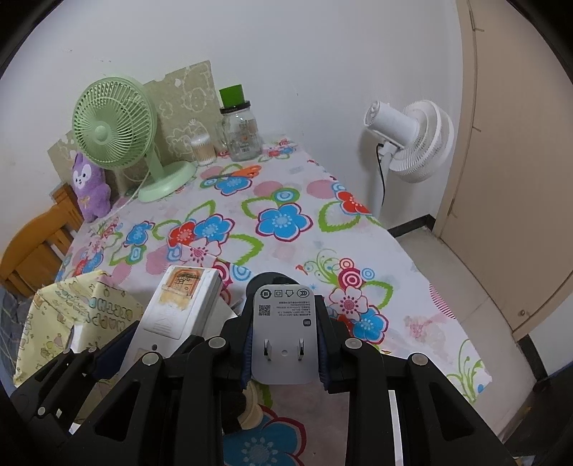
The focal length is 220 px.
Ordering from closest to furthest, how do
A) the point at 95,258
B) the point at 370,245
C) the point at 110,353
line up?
the point at 110,353 < the point at 370,245 < the point at 95,258

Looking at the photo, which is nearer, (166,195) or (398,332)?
(398,332)

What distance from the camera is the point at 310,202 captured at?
0.344 m

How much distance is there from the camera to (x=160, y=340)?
11.1 cm

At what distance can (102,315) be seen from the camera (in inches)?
5.66

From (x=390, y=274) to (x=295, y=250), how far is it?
12.1 centimetres

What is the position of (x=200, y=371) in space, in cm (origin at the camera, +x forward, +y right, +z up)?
(6.1, -2.8, -4.2)

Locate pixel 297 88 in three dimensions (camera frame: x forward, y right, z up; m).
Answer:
(0.528, 0.038, 0.462)

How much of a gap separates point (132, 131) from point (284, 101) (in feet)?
1.415

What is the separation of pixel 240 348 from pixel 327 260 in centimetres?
19.6

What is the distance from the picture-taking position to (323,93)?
1.825 feet

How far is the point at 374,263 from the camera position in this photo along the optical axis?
0.805 ft

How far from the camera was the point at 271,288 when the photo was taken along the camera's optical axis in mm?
102

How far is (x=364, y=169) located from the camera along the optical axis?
79.5 centimetres

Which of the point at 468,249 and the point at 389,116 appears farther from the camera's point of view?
the point at 468,249

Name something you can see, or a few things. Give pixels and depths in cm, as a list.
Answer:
- white plug adapter [285,333]: 9.0 cm

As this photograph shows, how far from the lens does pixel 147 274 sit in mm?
287

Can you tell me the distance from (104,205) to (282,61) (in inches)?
25.39
